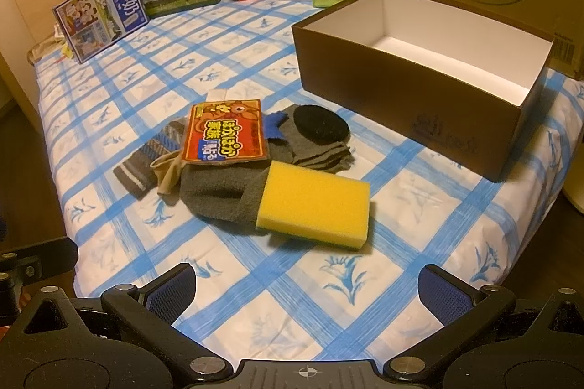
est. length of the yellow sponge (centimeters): 10.9
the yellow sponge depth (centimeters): 34.3
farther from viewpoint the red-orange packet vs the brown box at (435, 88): red-orange packet
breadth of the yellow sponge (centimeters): 7.2
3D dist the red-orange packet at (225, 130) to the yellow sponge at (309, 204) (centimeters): 17.5
